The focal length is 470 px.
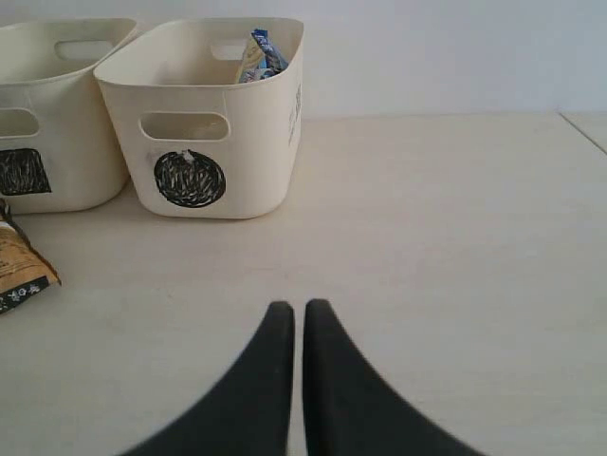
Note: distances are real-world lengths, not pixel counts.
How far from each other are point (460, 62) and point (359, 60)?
136 mm

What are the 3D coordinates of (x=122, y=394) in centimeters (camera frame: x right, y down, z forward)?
(-12.1, 12.5, 31.4)

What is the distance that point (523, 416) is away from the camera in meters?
0.29

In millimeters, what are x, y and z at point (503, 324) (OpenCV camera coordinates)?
(148, 88, 351)

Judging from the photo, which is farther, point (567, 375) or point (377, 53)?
point (377, 53)

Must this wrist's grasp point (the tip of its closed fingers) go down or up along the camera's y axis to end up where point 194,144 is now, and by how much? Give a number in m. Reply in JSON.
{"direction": "up", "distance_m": 0.087}

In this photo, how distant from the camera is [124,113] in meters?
0.41

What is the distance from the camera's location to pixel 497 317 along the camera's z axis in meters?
0.36

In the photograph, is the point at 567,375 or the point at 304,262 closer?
the point at 567,375

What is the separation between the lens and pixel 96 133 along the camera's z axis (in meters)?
0.46

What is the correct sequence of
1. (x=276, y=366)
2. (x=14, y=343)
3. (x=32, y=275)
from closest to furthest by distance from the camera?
(x=276, y=366), (x=14, y=343), (x=32, y=275)

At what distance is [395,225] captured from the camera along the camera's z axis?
0.46 meters

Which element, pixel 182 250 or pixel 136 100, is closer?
pixel 136 100

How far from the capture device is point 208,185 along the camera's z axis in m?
0.45

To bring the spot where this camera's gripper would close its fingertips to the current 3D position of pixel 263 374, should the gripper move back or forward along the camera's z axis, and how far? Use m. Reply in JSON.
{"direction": "back", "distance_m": 0.039}

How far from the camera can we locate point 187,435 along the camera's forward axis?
0.06 meters

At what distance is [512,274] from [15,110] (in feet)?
1.54

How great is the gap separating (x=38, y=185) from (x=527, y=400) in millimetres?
465

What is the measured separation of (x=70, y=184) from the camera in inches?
18.69

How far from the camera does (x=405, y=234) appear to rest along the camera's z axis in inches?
17.62

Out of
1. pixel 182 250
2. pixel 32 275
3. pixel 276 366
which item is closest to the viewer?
pixel 276 366

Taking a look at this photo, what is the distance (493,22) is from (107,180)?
50.8 cm

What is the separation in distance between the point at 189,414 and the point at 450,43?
0.64 m

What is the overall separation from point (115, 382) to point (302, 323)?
0.27 m

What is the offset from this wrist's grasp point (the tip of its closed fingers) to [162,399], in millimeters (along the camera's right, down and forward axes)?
(-93, 95, 190)

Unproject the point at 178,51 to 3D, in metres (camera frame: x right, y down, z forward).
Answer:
(-0.157, -0.194, 0.590)

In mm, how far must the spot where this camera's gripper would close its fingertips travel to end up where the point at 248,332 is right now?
245
